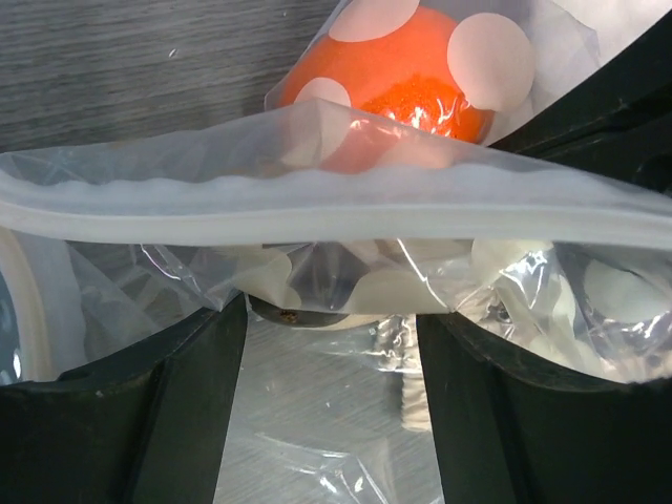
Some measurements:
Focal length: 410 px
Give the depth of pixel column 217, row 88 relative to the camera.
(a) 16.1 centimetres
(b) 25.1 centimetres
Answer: a
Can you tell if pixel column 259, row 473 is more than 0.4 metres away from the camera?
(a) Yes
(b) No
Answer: b
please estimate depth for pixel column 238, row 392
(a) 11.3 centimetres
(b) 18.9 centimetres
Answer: b
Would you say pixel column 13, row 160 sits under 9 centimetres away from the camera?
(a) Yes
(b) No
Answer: b
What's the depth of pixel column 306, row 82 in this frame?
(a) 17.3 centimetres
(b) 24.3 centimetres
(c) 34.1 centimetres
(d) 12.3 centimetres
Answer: d
